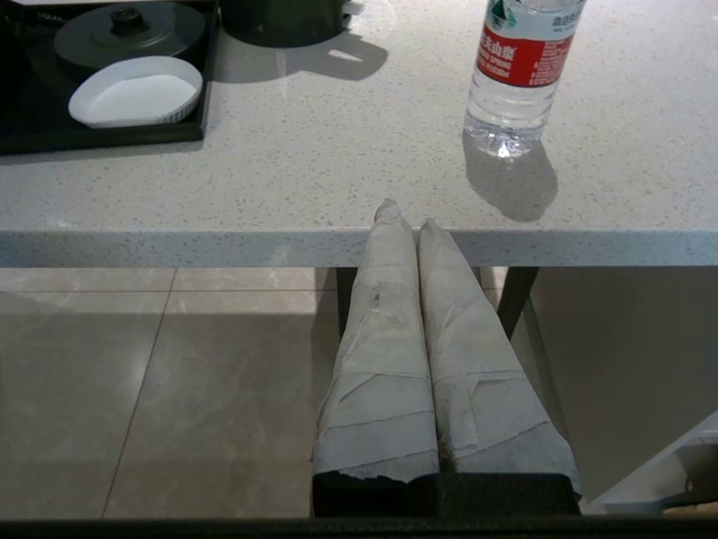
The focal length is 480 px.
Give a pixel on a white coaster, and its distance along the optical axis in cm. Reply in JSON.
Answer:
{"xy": [135, 90], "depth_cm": 36.7}

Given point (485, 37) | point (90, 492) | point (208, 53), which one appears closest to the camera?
point (485, 37)

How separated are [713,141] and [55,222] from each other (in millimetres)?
488

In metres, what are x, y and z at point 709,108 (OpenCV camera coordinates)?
(0.301, -0.138, 0.400)

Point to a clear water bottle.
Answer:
(520, 68)

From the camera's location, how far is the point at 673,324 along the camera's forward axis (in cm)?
67.5

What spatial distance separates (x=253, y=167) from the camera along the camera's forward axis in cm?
34.3

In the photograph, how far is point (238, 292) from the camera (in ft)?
4.41

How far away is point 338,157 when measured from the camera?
350 millimetres

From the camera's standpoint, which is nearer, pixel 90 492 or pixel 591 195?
pixel 591 195

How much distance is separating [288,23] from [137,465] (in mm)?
1006

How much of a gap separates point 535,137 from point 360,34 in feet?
0.70

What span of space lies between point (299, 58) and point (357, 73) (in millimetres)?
57

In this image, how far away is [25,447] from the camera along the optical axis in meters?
1.10

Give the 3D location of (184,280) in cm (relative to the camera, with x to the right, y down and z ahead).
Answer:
(-49.1, 3.1, 137.0)

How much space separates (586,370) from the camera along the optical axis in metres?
0.93

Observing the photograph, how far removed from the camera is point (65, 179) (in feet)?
1.08

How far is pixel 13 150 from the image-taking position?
35.0 centimetres

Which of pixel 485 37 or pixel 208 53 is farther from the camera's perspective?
pixel 208 53
